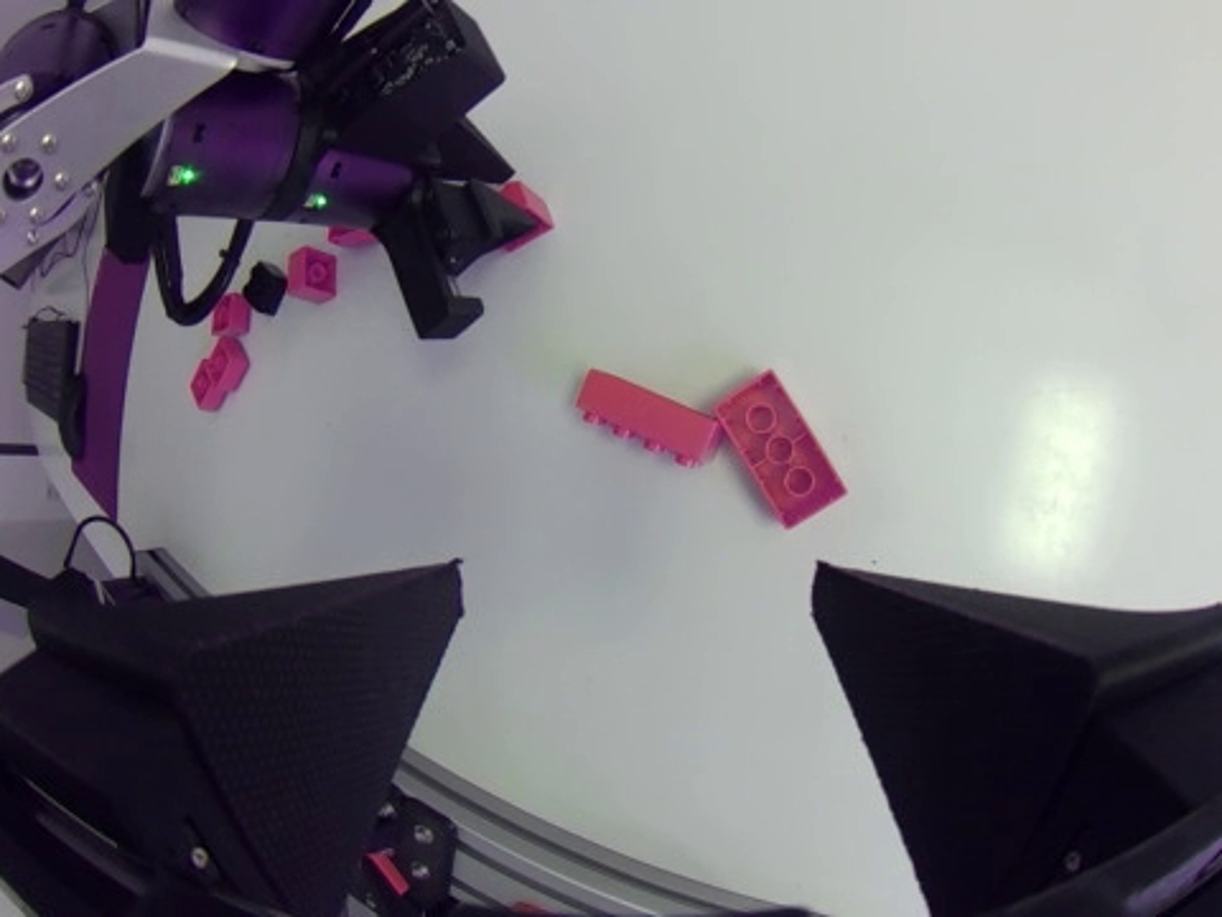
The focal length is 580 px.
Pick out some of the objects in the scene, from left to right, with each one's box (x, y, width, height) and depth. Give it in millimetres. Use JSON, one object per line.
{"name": "pink toy brick", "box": [191, 359, 36, 54], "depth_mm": 367}
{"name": "pink toy brick", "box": [206, 339, 43, 56], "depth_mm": 362}
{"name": "pink toy brick", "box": [211, 293, 41, 43], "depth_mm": 366}
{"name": "pink toy brick", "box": [288, 247, 48, 56], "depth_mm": 333}
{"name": "pink toy brick", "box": [575, 369, 145, 97], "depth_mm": 253}
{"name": "pink toy brick", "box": [715, 372, 130, 158], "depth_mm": 247}

